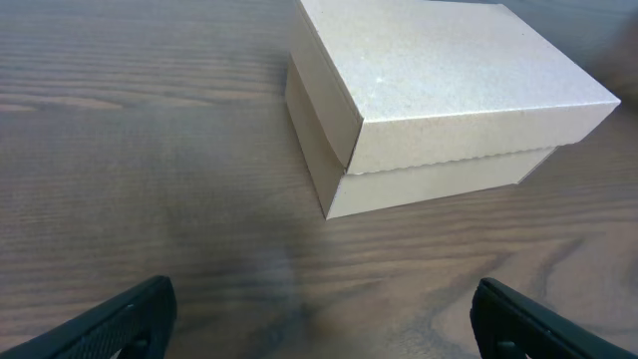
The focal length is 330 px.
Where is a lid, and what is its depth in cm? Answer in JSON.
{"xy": [440, 84], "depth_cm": 18.8}
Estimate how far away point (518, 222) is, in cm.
27.3
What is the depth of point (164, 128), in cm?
26.6
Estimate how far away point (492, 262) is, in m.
0.244
